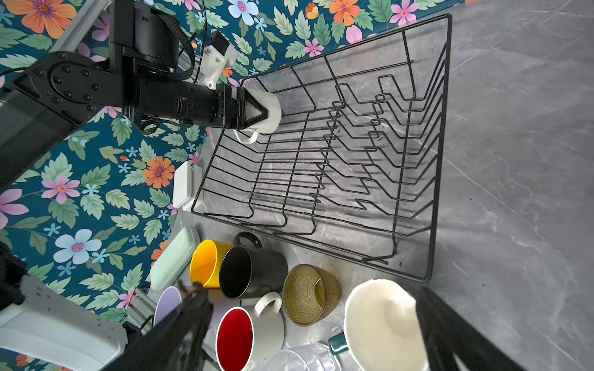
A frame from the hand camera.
From the lens, point <549, 204> is about 25.1 cm away.
From the lens, point <289, 198> is about 46.4 cm away.
From the lens, point <63, 212> is about 54.7 cm away.
From the lens, point <520, 313> is about 23.4 cm away.
